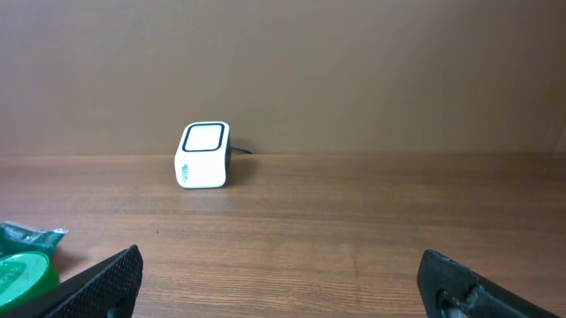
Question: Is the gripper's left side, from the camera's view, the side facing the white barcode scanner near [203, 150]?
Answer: yes

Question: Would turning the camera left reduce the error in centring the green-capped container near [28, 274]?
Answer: yes

